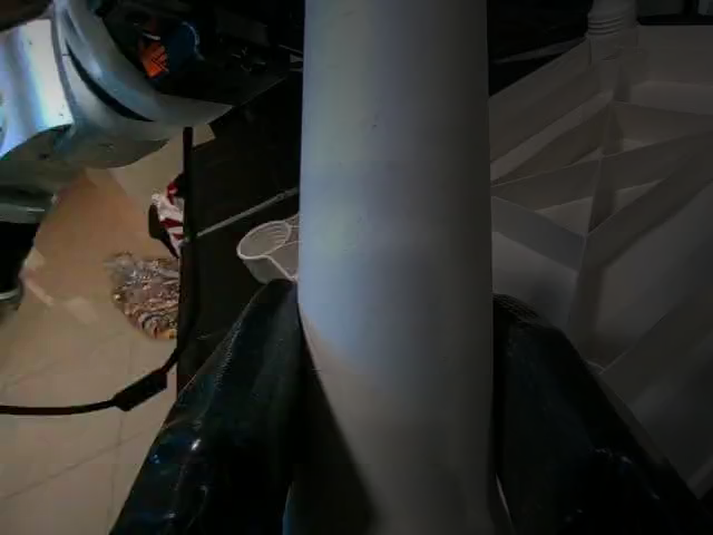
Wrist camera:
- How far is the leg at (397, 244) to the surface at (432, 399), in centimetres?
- Around 2.9 centimetres, point to point.
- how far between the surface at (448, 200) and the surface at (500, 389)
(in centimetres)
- Straight line: 3.9 centimetres.
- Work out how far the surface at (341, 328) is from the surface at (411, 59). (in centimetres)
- About 5.2 centimetres.
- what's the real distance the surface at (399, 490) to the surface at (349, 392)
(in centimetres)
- Roughly 2.0 centimetres.
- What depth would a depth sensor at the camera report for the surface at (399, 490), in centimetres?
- About 8.1 centimetres from the camera.
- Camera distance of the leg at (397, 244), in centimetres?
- The depth is 8.1 centimetres.
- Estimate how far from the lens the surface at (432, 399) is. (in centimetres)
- It's roughly 8.1 centimetres from the lens.
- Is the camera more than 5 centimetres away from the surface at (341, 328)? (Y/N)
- Y
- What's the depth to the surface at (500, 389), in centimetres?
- Somewhere near 8.7 centimetres.
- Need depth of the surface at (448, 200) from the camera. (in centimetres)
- Close to 8.3 centimetres.
